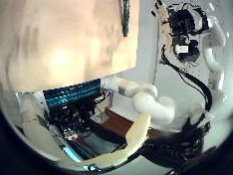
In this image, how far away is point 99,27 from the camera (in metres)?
0.272

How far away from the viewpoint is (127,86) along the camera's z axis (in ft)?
1.392

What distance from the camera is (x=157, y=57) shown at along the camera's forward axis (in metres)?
0.940

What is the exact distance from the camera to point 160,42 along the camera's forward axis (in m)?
0.814

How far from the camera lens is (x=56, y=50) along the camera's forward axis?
194 mm

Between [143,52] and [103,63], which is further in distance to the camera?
[143,52]

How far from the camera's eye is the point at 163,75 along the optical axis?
39.26 inches

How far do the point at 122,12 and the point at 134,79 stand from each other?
1090 mm

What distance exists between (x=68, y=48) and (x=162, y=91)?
1.258 meters

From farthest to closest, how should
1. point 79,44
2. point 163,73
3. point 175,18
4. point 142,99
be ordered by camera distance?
point 163,73
point 142,99
point 79,44
point 175,18

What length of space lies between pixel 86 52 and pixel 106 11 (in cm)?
25.0

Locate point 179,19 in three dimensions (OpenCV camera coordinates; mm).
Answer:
(190, -167, 107)

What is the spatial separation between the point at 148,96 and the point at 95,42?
13.62 inches

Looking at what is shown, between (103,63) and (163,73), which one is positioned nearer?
(103,63)

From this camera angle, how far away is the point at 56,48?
0.190m

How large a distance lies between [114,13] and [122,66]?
38.0 cm

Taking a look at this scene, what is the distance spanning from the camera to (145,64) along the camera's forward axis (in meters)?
1.088

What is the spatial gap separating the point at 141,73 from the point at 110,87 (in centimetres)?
86.0

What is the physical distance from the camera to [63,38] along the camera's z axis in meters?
0.189

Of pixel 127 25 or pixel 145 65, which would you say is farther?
pixel 145 65

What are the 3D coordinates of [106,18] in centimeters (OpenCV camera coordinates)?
(-5.9, -34.0, 27.1)

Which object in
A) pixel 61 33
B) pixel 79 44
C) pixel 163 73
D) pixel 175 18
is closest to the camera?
pixel 175 18

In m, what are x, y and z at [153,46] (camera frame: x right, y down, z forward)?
(0.554, -0.550, 0.900)
